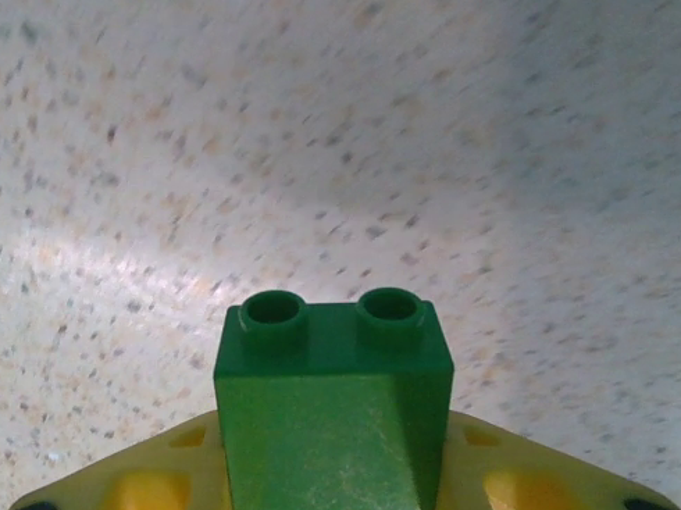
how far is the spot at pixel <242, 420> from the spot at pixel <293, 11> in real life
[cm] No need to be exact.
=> approximately 9 cm
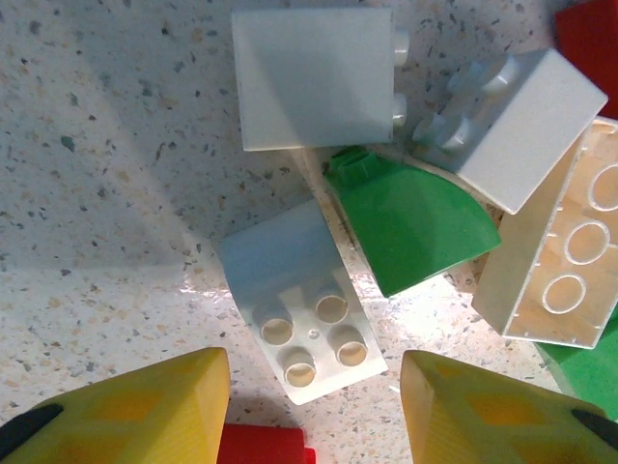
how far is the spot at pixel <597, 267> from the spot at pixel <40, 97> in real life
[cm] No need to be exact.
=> approximately 16 cm
